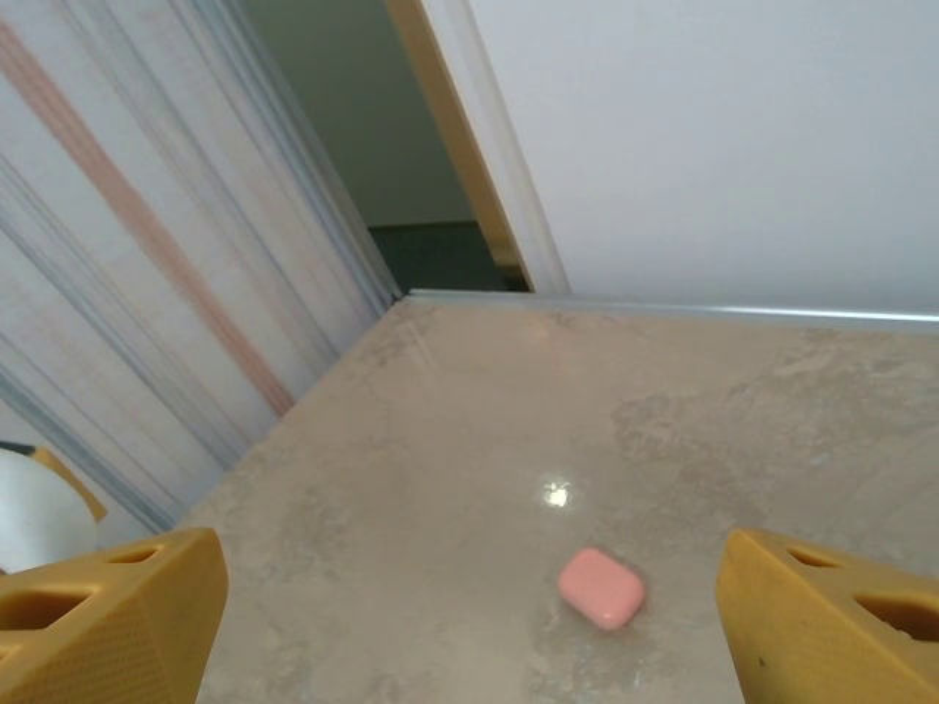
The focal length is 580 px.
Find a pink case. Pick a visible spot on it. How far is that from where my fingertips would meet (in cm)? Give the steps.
Where the fingertips would meet: at (477, 568), depth ≈ 9.4 cm
Pink case: at (608, 593), depth ≈ 40.2 cm
Ahead = object depth − fingertip depth = 40.2 − 9.4 = 30.8 cm
Right of the fingertips ≈ 9.5 cm
Down from the fingertips ≈ 13.5 cm
Total distance = √(ahead² + right² + down²) = √(30.8² + 9.5² + 13.5²) = 34.9 cm
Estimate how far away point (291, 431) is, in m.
0.757
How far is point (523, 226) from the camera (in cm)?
81.3
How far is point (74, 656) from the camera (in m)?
0.062
